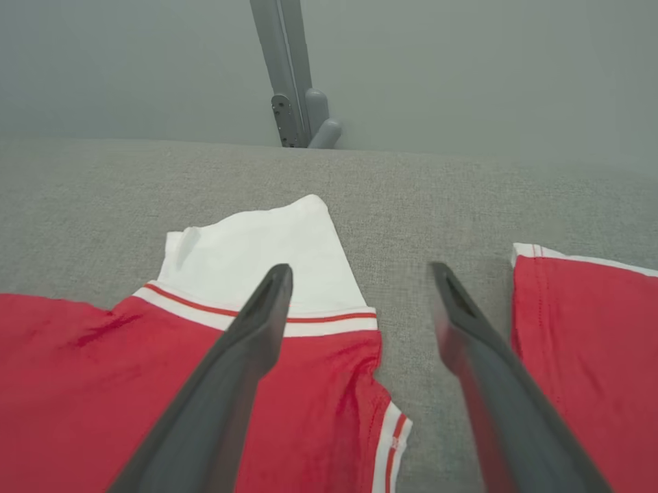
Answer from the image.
1. In three-dimensional space, how far apart are pixel 221,264 and pixel 485,226? Use a full sentence.
The real-world distance between pixel 221,264 and pixel 485,226 is approximately 18.5 cm.
2. In three-dimensional space, how far apart are pixel 382,408 and pixel 215,437? Use a full sentence.
The real-world distance between pixel 382,408 and pixel 215,437 is approximately 12.8 cm.
3. In three-dimensional space, how far apart are pixel 387,357 and pixel 331,200? Use a full sentence.
The real-world distance between pixel 387,357 and pixel 331,200 is approximately 12.1 cm.
4. What's the depth of pixel 221,264 in this frame? Use a full sentence.
The scene depth at pixel 221,264 is 22.9 cm.
5. Checking: how far is pixel 254,346 from my camera right now? Use a full sentence.
Seen from the camera, pixel 254,346 lies at a depth of 8.0 cm.
6. Compare pixel 485,226 with pixel 387,357: which one is closer to the camera? Use a full sentence.
From the camera's viewpoint, the closer of pixel 485,226 and pixel 387,357 is pixel 387,357.
